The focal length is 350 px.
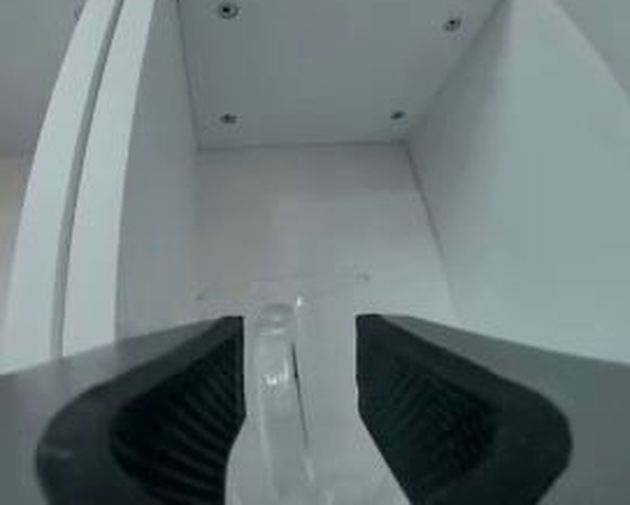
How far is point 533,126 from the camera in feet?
0.775

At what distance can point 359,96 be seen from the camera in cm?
31.9

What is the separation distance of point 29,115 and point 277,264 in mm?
284

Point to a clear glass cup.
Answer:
(277, 429)

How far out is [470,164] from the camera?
0.315 meters

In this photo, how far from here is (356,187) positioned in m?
0.391

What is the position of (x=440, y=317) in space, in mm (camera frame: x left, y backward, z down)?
(-130, -370, 71)

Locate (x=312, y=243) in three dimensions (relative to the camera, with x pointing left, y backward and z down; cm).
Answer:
(0.2, -36.3, -0.9)

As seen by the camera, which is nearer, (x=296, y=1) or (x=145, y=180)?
(x=145, y=180)

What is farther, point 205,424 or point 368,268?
point 368,268

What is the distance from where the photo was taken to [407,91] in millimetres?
323

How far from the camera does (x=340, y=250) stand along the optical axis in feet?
1.205

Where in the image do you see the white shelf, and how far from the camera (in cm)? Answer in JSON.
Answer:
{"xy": [321, 57], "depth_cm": 25.8}

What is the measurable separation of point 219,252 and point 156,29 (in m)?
0.231

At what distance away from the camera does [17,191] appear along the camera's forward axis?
303 mm

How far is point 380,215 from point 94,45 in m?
0.325

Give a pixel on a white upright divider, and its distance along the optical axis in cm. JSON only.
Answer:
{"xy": [101, 161], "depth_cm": 9.9}

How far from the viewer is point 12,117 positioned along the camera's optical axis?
255 millimetres

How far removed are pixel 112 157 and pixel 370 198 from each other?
1.048 feet

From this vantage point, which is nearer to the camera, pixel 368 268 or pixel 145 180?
pixel 145 180
